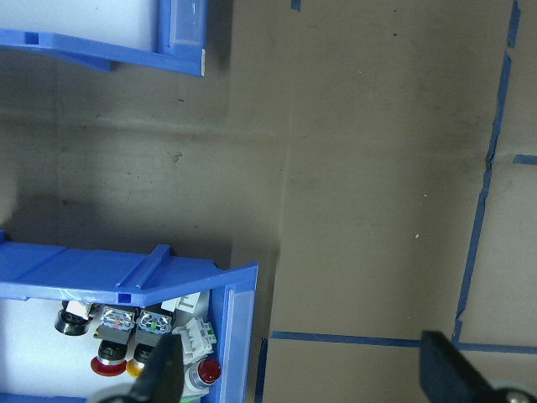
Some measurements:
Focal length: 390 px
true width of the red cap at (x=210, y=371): 2.3 cm
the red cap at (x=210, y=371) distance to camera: 40.2 cm
